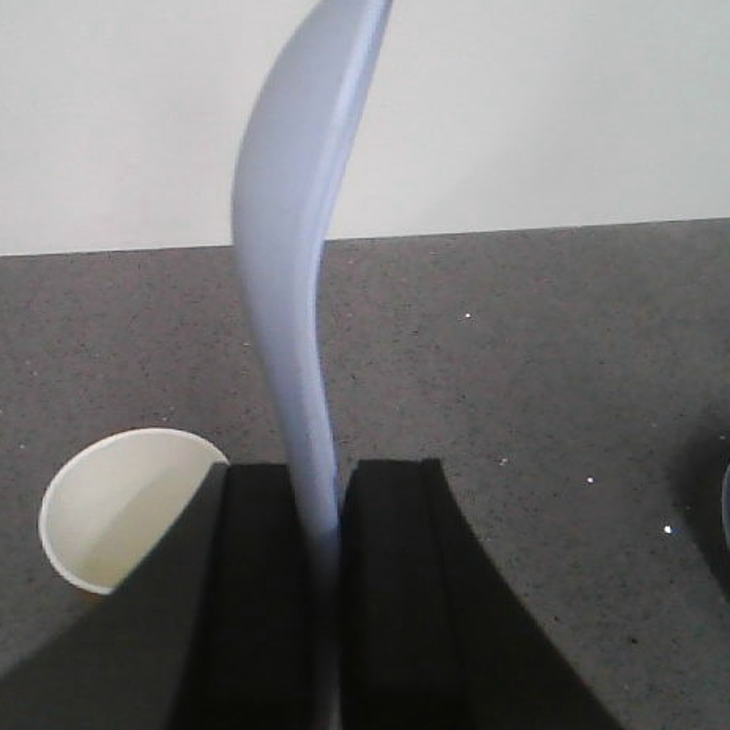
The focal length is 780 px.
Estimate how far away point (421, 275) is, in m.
0.705
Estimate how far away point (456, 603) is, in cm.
8.2
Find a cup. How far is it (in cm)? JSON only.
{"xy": [115, 497], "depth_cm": 40.7}
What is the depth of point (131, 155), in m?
0.655
